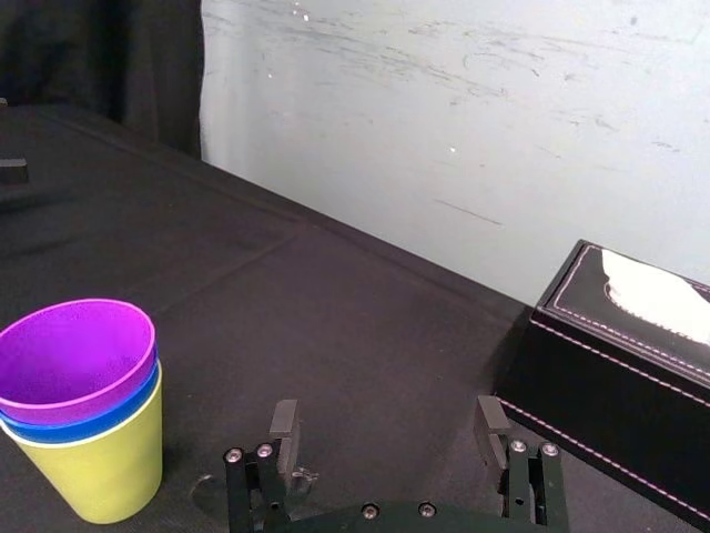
Q1. which is nearer, the spot at (57, 449) or the spot at (523, 462)
A1. spot at (523, 462)

Q2. which is nearer, the spot at (150, 156) or the spot at (285, 418)
A2. spot at (285, 418)

Q3. which is nearer, the spot at (61, 241) or the spot at (273, 223)
A3. spot at (61, 241)

Q4. Camera-to-spot at (474, 20) range, in centimeters? Leave out the unit.
A4. 59.3

Q5. I'd like to know the distance between the spot at (61, 241) and the spot at (523, 462). (in centimeters) Leave out the unit.
A5. 45.3

Q6. How far apart, point to point, are the spot at (285, 418) and the spot at (57, 449), in centimeters? Leave out the unit.
A6. 9.3

